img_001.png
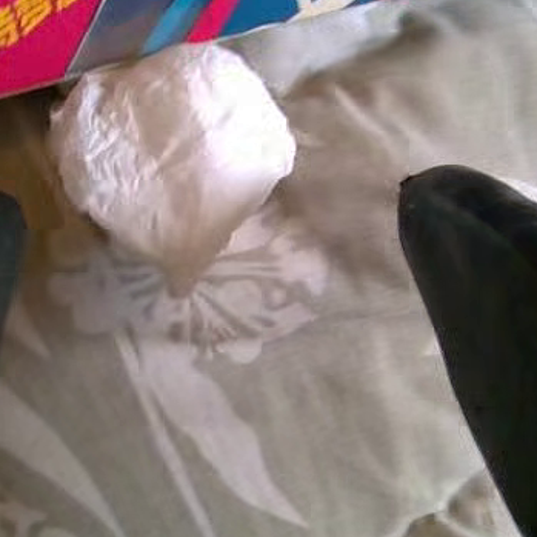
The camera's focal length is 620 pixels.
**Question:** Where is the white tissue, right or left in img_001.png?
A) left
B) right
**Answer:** A)

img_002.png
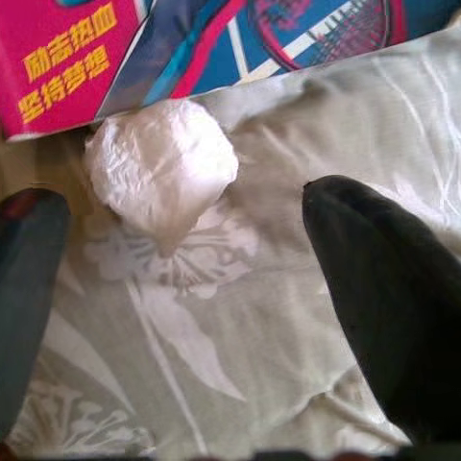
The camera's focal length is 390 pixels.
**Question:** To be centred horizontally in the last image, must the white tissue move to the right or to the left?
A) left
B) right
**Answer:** B)

